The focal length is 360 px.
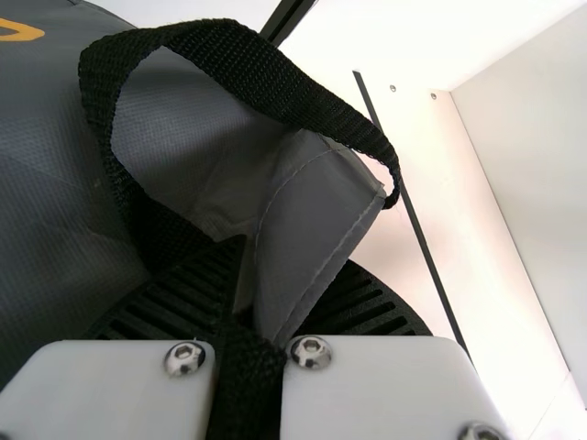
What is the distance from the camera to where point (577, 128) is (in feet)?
2.02

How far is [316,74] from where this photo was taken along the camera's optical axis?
511 millimetres

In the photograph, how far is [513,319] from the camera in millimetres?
601

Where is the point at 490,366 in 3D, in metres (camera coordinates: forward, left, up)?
(0.517, -0.287, -0.222)

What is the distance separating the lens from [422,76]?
661 millimetres

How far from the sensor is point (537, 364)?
597 mm

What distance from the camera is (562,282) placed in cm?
65.8

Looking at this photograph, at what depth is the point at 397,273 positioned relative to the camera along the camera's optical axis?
0.46 meters

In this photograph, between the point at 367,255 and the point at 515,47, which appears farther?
the point at 515,47

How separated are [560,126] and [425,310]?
0.44 meters

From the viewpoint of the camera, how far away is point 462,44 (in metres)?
0.60

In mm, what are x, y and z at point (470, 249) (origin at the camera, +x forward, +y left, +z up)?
(595, -297, -59)

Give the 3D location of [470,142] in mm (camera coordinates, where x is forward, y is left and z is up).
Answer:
(739, -367, 149)

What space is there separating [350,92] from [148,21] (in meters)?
0.30

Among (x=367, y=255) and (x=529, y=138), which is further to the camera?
(x=529, y=138)

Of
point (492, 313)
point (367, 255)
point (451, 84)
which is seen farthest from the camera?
point (451, 84)

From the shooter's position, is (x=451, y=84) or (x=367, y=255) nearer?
(x=367, y=255)

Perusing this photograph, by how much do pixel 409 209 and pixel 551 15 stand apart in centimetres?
42.9

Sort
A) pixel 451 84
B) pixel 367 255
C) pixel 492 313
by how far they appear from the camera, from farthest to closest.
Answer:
pixel 451 84, pixel 492 313, pixel 367 255

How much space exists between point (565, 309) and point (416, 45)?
0.55 meters

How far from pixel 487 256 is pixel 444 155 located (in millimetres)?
194

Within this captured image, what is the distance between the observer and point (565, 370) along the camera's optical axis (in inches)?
25.53
